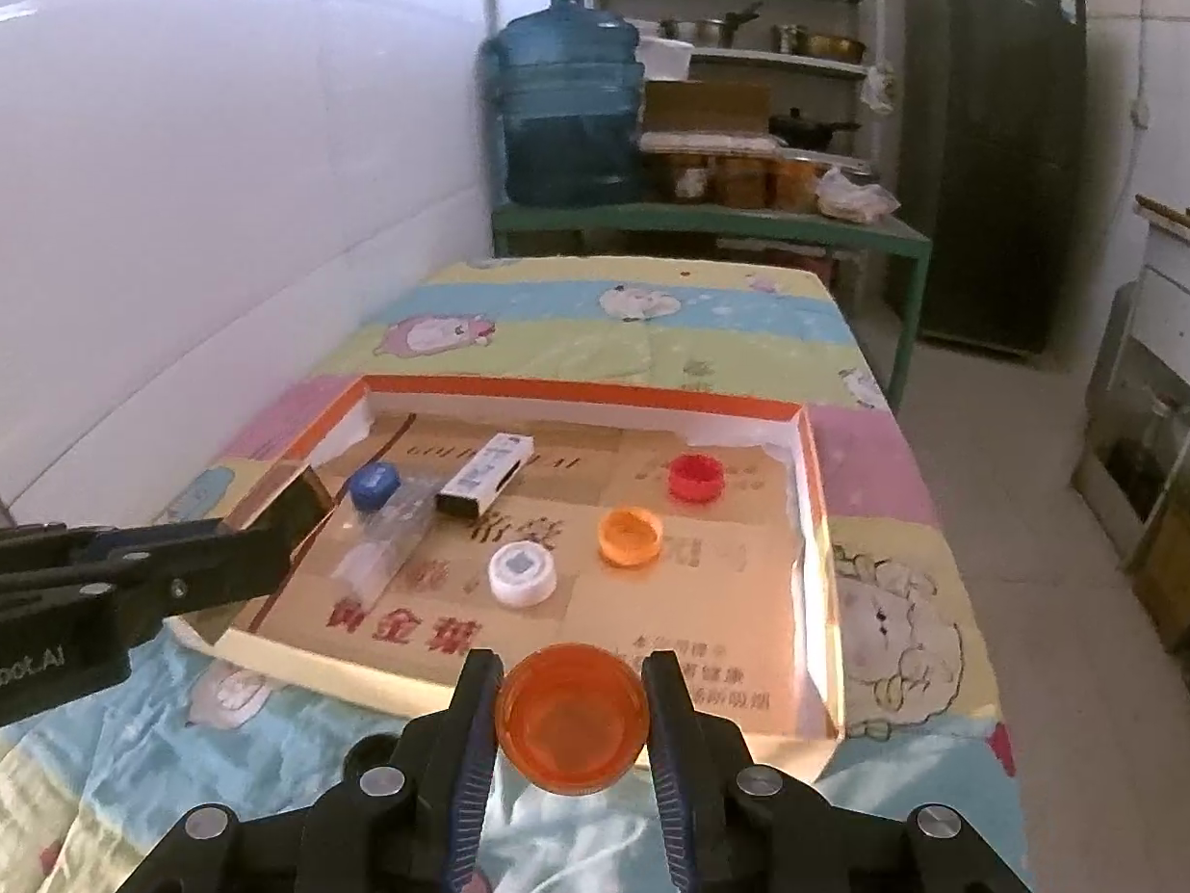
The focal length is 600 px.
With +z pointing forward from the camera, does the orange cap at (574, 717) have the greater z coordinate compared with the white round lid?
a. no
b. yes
a
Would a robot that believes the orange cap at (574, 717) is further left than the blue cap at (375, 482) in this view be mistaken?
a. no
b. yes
b
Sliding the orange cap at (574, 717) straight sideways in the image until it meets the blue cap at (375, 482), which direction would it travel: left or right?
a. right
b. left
b
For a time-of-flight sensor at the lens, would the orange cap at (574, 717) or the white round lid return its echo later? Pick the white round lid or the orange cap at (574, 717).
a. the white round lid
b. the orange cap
a
